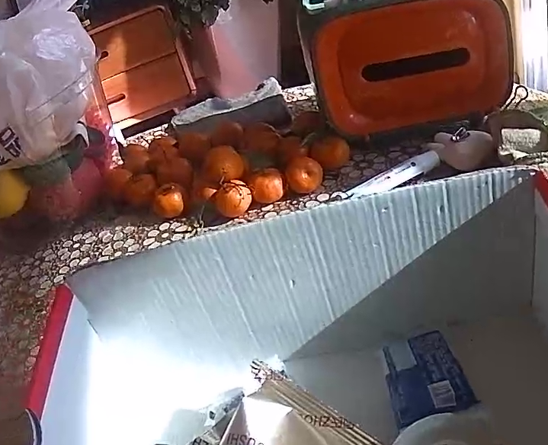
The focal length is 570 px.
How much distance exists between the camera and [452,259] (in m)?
0.313

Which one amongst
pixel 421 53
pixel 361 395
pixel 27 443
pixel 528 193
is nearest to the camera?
pixel 27 443

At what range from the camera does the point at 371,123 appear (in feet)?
1.712

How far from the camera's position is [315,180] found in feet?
1.654

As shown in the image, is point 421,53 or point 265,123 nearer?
point 421,53

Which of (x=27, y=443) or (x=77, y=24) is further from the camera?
(x=77, y=24)

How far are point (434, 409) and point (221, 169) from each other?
1.020ft

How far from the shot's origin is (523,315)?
13.02 inches

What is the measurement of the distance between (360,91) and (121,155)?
28.5 centimetres

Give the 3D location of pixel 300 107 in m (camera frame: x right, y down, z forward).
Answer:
(0.030, -0.138, 0.666)

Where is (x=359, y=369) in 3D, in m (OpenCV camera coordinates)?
(0.052, 0.089, 0.336)

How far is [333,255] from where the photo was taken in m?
0.313

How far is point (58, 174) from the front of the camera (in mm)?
566

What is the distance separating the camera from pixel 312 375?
0.343 meters

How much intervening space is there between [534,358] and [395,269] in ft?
0.329

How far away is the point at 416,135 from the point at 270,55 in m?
1.292

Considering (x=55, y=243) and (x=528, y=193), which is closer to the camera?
(x=528, y=193)

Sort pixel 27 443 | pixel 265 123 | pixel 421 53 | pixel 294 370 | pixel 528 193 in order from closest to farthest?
pixel 27 443 → pixel 528 193 → pixel 294 370 → pixel 421 53 → pixel 265 123

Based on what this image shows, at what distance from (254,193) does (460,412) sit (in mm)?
299

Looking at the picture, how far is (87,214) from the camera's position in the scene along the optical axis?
23.77 inches

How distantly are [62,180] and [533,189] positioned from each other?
46.3cm

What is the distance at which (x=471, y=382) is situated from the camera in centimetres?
30.5

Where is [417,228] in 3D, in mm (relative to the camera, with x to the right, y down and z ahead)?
(77, 3, 302)
